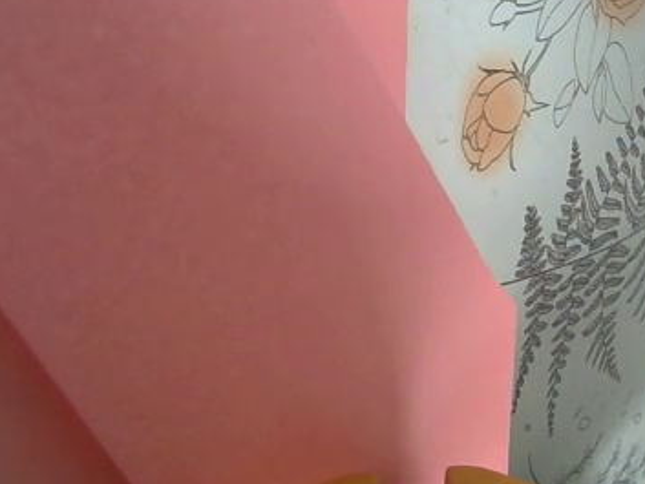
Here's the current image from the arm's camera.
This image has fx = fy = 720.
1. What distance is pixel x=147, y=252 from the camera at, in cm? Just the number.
7.1
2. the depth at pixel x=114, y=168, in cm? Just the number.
6.7
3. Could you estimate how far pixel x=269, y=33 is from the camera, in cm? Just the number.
7.4
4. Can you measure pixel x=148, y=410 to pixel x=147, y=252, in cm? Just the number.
1.7
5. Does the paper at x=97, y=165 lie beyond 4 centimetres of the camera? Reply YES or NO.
YES
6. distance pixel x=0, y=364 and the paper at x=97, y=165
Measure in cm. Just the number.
2.0
